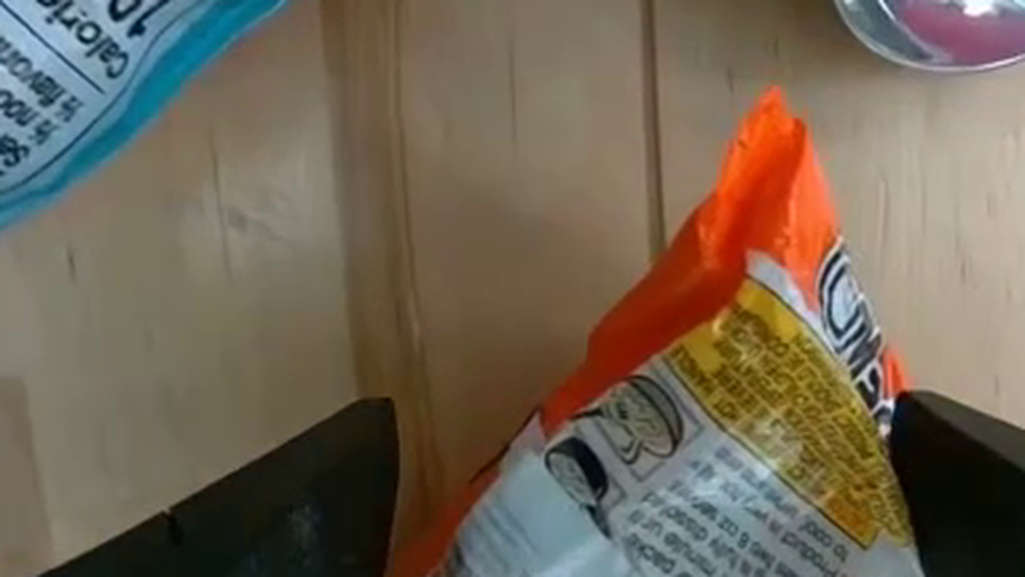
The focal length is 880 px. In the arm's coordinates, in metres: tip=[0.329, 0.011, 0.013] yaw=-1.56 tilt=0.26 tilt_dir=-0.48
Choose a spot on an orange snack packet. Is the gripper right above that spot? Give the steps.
Orange snack packet: pixel (709, 543)
Going straight down, the gripper lands at: (672, 452)
Error right in the picture ≈ 0.001 m
Error up in the picture ≈ -0.007 m
Picture right, in the arm's axes = (cos(yaw), sin(yaw)) = (cos(-1.56), sin(-1.56)) = (0.011, -1.000)
Picture up, in the arm's axes = (-sin(yaw), cos(yaw)) = (1.000, 0.011)
Move = error right × picture right + error up × picture up = 0.001 × (0.011, -1.000) + (-0.007) × (1.000, 0.011) = (-0.007, -0.001) m
New position = tip + move = (0.329, 0.011) + (-0.007, -0.001) = (0.322, 0.010) m
Length of the move = √((-0.007)² + (-0.001)²) = 0.007 m
Lined up (within 0.02 m)? 0.007 < 0.02, so yes
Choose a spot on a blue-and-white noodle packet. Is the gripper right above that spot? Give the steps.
Blue-and-white noodle packet: pixel (25, 17)
Going straight down, the gripper lands at: (672, 452)
Error right in the picture ≈ -0.060 m
Error up in the picture ≈ 0.046 m
Picture right, in the arm's axes = (cos(yaw), sin(yaw)) = (cos(-1.56), sin(-1.56)) = (0.011, -1.000)
Picture up, in the arm's axes = (-sin(yaw), cos(yaw)) = (1.000, 0.011)
Move = error right × picture right + error up × picture up = -0.060 × (0.011, -1.000) + 0.046 × (1.000, 0.011) = (0.045, 0.061) m
New position = tip + move = (0.329, 0.011) + (0.045, 0.061) = (0.374, 0.072) m
Length of the move = √(0.045² + 0.061²) = 0.076 m
Lined up (within 0.02 m)? 0.076 ≥ 0.02, so no
